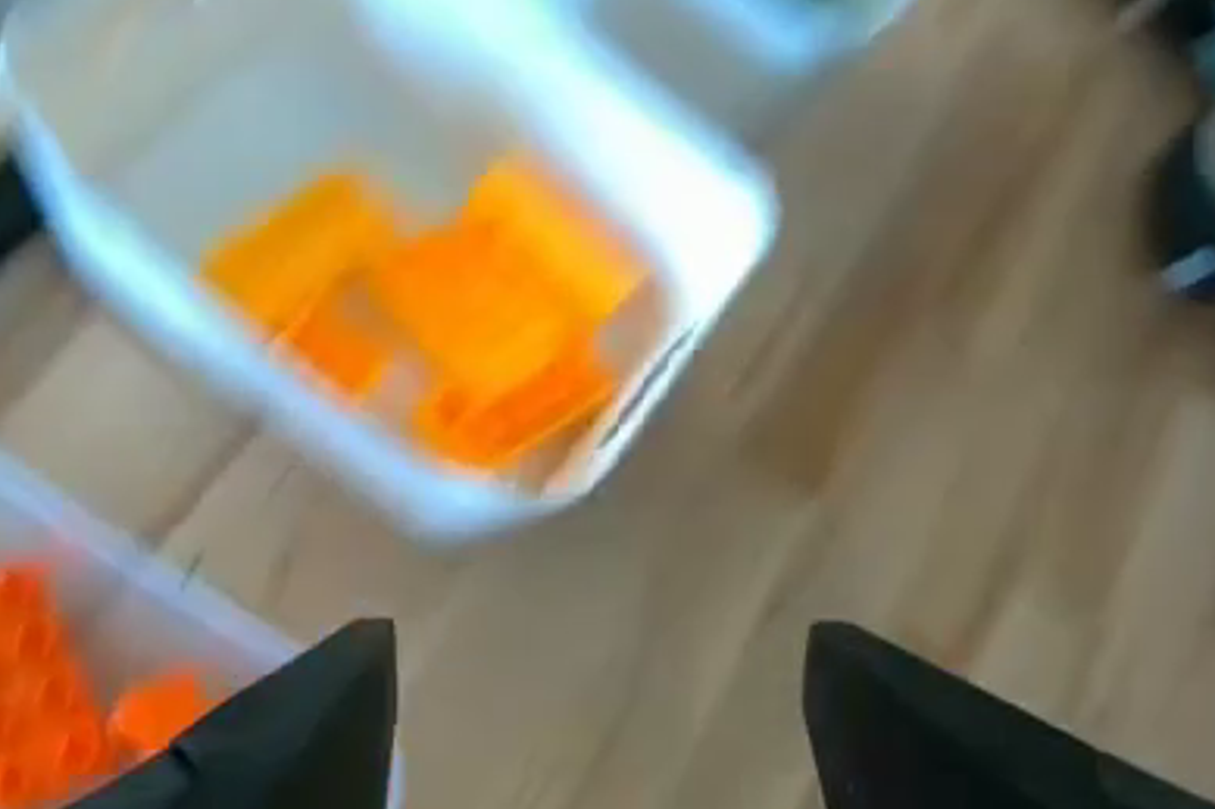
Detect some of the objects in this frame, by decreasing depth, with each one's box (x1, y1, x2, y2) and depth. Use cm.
- orange toy brick: [459, 159, 650, 322]; 34.2 cm
- orange toy brick: [369, 225, 584, 394]; 32.7 cm
- orange toy brick: [203, 172, 400, 334]; 32.5 cm
- orange toy brick: [284, 300, 390, 403]; 31.9 cm
- orange toy brick: [412, 347, 615, 472]; 31.6 cm
- orange toy brick: [109, 665, 219, 759]; 26.4 cm

